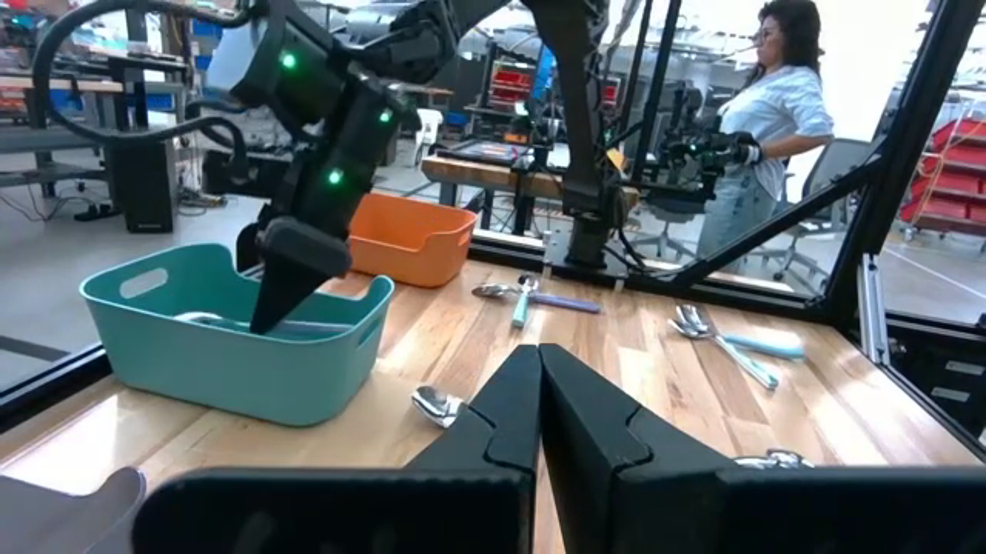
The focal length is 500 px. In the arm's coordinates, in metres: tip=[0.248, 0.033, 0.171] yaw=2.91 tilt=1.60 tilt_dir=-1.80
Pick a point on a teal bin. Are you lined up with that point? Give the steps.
Teal bin: pixel (285, 379)
Where the gripper would land, going straight down: below the picture
Offset right in the picture ≈ -0.139 m
Offset up in the picture ≈ 0.208 m
Picture right, in the arm's axes = (cos(yaw), sin(yaw)) = (cos(2.91), sin(2.91)) = (-0.973, 0.230)
Picture up, in the arm's axes = (-sin(yaw), cos(yaw)) = (-0.230, -0.973)
Move = offset right × picture right + offset up × picture up = -0.139 × (-0.973, 0.230) + 0.208 × (-0.230, -0.973) = (0.087, -0.234) m
New position = tip + move = (0.248, 0.033) + (0.087, -0.234) = (0.335, -0.201) m
Distance to move = √(0.087² + (-0.234)²) = 0.250 m
Lined up (within 0.02 m)? 0.250 ≥ 0.02, so no
